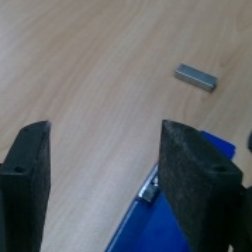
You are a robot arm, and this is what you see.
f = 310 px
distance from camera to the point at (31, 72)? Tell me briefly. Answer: Somewhere near 293 millimeters.
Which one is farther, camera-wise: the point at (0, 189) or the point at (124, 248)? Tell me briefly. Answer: The point at (124, 248) is deeper.
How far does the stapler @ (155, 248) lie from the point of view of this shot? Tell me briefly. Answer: I'd estimate 173 millimeters.
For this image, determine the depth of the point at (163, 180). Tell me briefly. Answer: It's about 100 millimeters away.
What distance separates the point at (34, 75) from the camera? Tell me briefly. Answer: The camera is 290 millimeters from the point at (34, 75).
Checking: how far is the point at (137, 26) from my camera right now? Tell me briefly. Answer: It's about 339 millimeters away.
